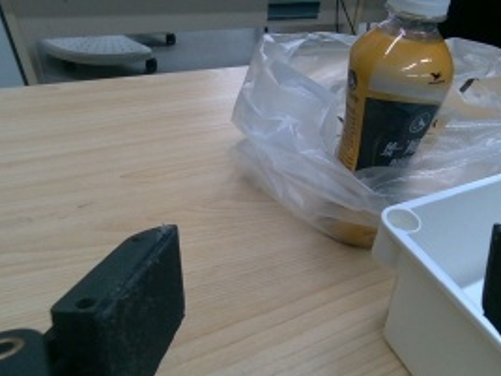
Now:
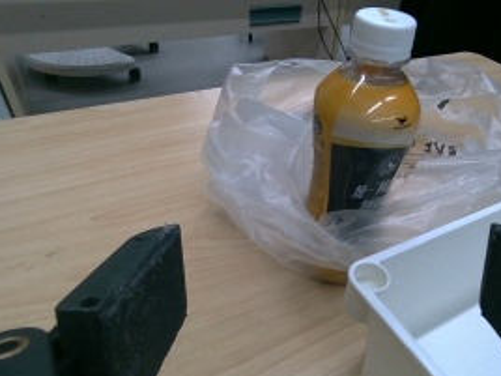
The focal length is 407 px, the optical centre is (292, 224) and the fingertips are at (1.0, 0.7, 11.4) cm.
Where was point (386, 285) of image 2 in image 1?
[418, 228]
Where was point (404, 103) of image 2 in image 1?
[439, 60]
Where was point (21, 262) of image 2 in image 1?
[54, 212]
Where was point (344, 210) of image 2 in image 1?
[374, 167]
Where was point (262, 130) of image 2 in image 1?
[295, 89]
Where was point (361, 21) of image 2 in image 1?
out of view
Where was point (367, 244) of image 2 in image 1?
[398, 194]
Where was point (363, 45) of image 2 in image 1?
[402, 0]
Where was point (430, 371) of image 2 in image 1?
[471, 310]
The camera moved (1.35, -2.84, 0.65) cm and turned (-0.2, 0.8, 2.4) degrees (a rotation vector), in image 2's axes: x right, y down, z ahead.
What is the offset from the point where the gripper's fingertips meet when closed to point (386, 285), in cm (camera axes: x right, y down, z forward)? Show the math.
In image 1: (418, 228)
Lens distortion: small
With the camera's turn undone = (418, 228) rotated by (0.2, -0.8, -2.4) degrees = (412, 221)
Disparity in y = 221 - 285 = -64 px
Pixels from centre = 221 - 224 = -3 px
Depth = (focal length * move down - pixels from centre * move ahead) / disparity = (407 * (-2.84) - (-3) * 0.65) / (-64) = (-1155.88 - (-1.95)) / (-64) = -1153.93 / (-64) = 18.0 cm
Right of the camera = (x - centre x) * depth / focal length = (386 - 292) * 18.0 / 407 = 4.2 cm
Down from the camera = (y - centre y) * depth / focal length = (285 - 224) * 18.0 / 407 = 2.7 cm
Offset = (right, down, depth) - fingertips = (4.2, 2.7, 18.0) - (1.0, 0.7, 11.4) = (3.2, 2.0, 6.6) cm
Is that point where the fingertips would close? no
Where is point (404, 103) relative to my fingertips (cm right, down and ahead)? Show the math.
In image 1: (439, 60)
Lens distortion: small
With the camera's turn undone = (439, 60) rotated by (0.2, -0.8, -2.4) degrees = (426, 53)
Disparity in y = 53 - 103 = -50 px
Pixels from centre = 53 - 224 = -171 px
Depth = (focal length * move down - pixels from centre * move ahead) / disparity = (407 * (-2.84) - (-171) * 0.65) / (-50) = (-1155.88 - (-111.15)) / (-50) = -1044.73 / (-50) = 20.9 cm
Right of the camera = (x - centre x) * depth / focal length = (404 - 292) * 20.9 / 407 = 5.8 cm
Down from the camera = (y - centre y) * depth / focal length = (103 - 224) * 20.9 / 407 = -6.2 cm
Offset = (right, down, depth) - fingertips = (5.8, -6.2, 20.9) - (1.0, 0.7, 11.4) = (4.8, -6.9, 9.5) cm
Is that point where the fingertips would close? no
